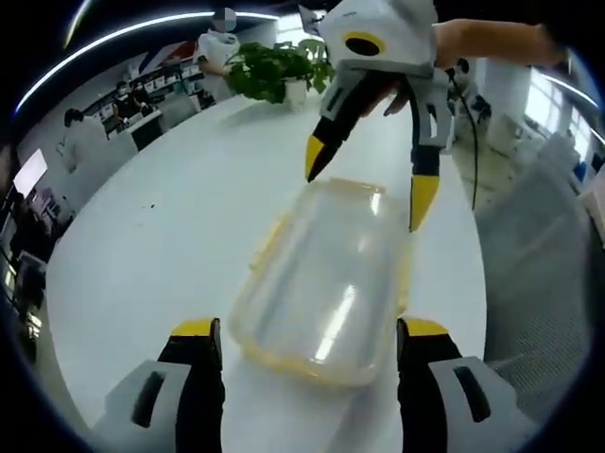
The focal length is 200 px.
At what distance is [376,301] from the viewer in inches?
7.55

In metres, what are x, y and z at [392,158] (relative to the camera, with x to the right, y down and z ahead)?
(0.175, -0.144, 0.376)

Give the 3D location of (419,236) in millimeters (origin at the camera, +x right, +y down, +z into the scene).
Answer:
(149, 13, 241)

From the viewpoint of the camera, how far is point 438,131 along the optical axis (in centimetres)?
11.1

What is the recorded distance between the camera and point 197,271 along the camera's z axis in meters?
0.229

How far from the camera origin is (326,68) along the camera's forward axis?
590mm

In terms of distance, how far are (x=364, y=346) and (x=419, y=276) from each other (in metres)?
0.103

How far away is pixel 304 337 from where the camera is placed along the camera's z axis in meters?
0.173

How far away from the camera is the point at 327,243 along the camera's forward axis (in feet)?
0.807

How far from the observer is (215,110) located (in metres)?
0.834

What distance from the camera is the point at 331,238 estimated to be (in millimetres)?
251

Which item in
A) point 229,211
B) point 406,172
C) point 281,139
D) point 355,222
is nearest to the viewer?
point 355,222

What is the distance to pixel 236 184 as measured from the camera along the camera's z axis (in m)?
0.346

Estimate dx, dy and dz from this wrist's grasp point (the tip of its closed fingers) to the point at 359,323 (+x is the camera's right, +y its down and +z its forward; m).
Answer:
(0.053, 0.045, 0.054)

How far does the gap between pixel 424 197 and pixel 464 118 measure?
159.79 inches

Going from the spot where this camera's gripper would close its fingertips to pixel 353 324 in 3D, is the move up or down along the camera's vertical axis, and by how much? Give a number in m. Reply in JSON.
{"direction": "down", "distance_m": 0.045}

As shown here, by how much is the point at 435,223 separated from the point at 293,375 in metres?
0.268

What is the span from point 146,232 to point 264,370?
317 mm

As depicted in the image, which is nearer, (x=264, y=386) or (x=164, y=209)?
(x=264, y=386)

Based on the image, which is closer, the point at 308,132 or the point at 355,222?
the point at 355,222

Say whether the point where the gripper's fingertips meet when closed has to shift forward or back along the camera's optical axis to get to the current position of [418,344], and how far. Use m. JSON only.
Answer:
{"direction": "back", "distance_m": 0.055}

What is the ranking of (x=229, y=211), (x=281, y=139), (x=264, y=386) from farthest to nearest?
1. (x=281, y=139)
2. (x=229, y=211)
3. (x=264, y=386)

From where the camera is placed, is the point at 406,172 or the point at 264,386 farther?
the point at 406,172

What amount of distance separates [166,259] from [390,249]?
12.38 inches

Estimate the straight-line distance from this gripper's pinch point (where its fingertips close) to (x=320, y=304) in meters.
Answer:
0.079

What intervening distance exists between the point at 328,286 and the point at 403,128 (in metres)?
0.519

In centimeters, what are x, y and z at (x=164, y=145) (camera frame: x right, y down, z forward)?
(-58.2, -32.7, 60.2)
